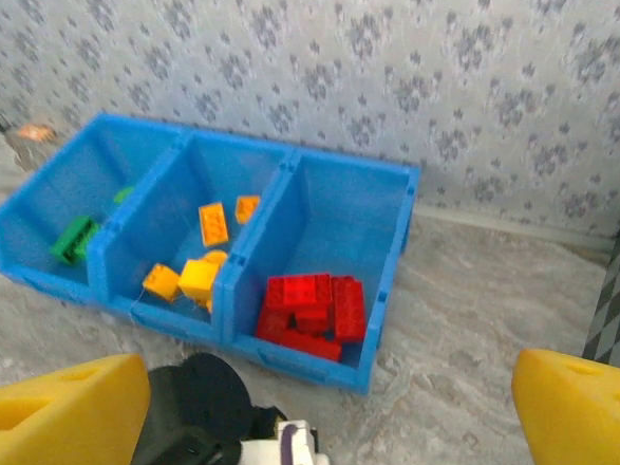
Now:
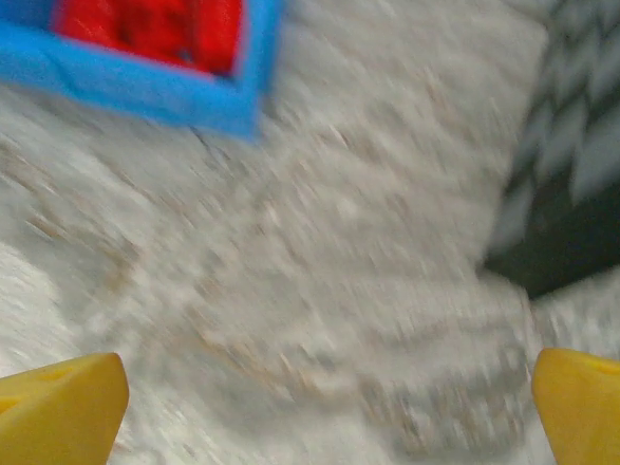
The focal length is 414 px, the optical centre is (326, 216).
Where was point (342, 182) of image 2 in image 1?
[430, 420]
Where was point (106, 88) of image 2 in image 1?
[287, 367]
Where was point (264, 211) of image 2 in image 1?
[377, 444]
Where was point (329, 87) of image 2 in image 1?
[422, 340]
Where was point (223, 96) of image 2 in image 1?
[352, 380]
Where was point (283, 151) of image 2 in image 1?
[390, 395]
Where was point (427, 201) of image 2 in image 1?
[494, 438]
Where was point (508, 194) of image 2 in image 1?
hidden
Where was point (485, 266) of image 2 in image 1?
out of view
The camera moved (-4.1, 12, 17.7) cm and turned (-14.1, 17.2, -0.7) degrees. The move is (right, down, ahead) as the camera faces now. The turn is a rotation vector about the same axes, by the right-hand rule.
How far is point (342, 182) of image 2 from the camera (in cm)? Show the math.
In image 1: (430, 420)
Lens distortion: small
Without the rotation = (430, 420) rotated by (14.1, -17.2, 0.7) degrees = (298, 301)
Disparity in y = 301 - 182 = 119 px
Pixels from centre = 301 - 216 = 85 px
Depth = (focal length × move down - pixels from centre × move ahead) / disparity = (414 × 12 - 85 × 17.7) / 119 = (4968 - 1504.5) / 119 = 3463.5 / 119 = 29.1 cm
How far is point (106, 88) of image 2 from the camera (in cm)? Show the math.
In image 1: (287, 367)
Lens distortion: small
Without the rotation = (287, 367) rotated by (14.1, -17.2, 0.7) degrees = (158, 264)
Disparity in y = 264 - 88 = 176 px
Pixels from centre = 264 - 216 = 48 px
Depth = (focal length × move down - pixels from centre × move ahead) / disparity = (414 × 12 - 48 × 17.7) / 176 = (4968 - 849.6) / 176 = 4118.4 / 176 = 23.4 cm
